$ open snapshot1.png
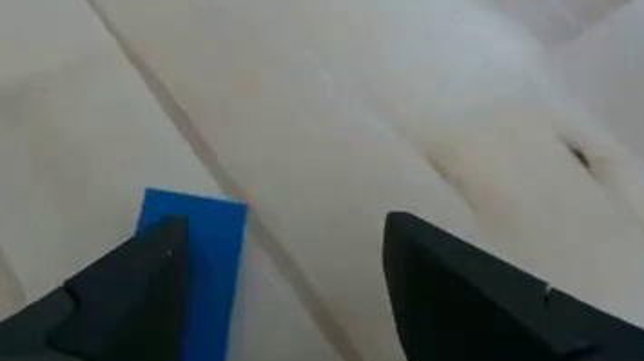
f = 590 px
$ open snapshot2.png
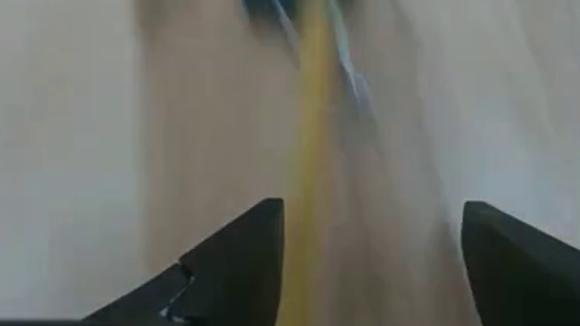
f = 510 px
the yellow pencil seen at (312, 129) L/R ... Left.
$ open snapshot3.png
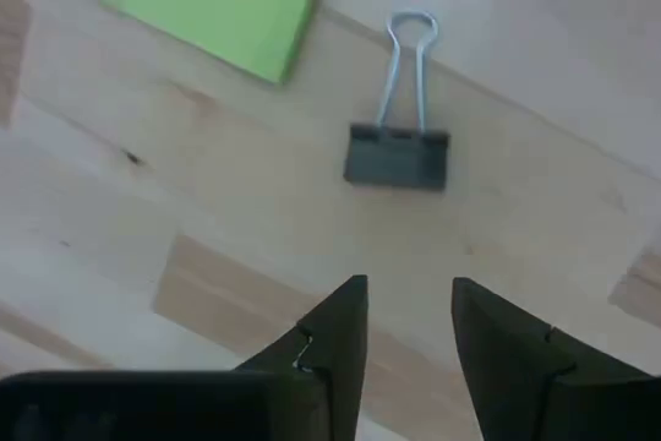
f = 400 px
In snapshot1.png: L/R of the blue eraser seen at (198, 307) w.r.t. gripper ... Left.
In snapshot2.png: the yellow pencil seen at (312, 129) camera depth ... 5 in.
